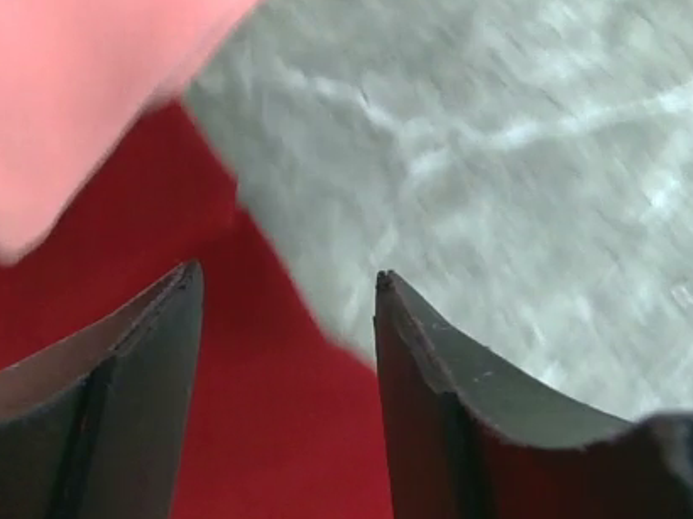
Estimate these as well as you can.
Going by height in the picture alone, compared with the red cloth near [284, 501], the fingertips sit higher.
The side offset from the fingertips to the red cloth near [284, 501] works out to 0.2 inches to the left.
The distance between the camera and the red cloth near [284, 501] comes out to 10.4 inches.
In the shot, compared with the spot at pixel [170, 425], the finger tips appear higher.
